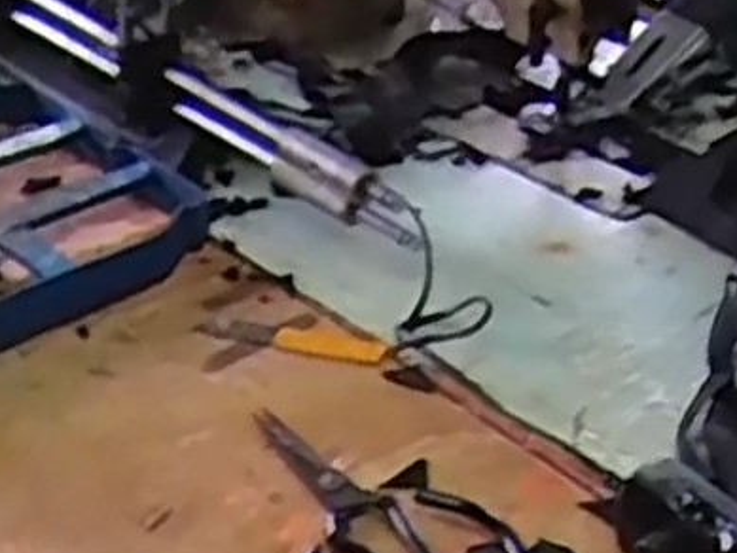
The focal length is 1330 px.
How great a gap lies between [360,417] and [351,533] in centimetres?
9.4

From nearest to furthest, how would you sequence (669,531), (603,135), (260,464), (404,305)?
(669,531) → (260,464) → (404,305) → (603,135)

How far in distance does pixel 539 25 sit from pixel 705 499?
0.400m

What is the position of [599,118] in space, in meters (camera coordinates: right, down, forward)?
(0.168, -0.116, 0.963)

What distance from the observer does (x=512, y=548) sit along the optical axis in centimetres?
63.6

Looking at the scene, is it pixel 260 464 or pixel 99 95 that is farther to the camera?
pixel 99 95

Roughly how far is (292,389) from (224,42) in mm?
467

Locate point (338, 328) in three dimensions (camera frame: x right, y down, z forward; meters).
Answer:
(-0.017, 0.031, 0.790)

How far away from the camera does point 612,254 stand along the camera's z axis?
84.3cm

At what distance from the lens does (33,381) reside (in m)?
0.747

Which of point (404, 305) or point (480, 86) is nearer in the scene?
point (404, 305)

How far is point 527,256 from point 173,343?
0.220m

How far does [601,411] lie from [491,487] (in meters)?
0.089

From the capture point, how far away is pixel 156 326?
79.2 cm

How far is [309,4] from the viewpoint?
1.055 m

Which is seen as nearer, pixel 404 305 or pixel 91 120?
pixel 404 305

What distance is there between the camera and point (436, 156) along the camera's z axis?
947 millimetres

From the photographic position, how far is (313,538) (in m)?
0.653

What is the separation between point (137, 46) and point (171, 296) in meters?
0.200

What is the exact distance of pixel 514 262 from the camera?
0.818 metres

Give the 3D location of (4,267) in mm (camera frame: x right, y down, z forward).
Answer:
(-216, -5, 826)

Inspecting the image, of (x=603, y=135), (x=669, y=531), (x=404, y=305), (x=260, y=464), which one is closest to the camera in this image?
(x=669, y=531)

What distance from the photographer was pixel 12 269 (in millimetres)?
825
